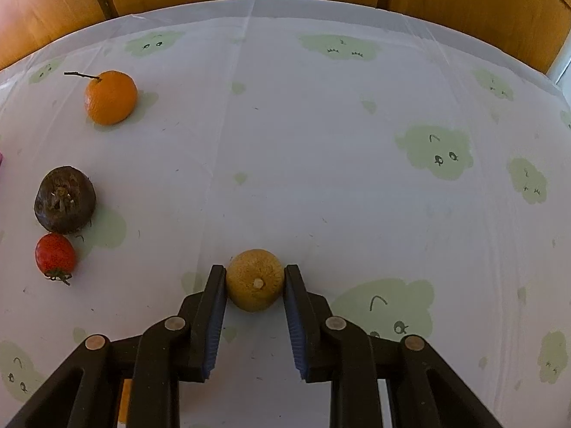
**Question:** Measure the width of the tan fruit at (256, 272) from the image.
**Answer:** 2.5 cm

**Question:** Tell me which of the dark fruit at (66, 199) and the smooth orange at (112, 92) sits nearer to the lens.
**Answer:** the dark fruit

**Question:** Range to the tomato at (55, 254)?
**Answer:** 11.4 cm

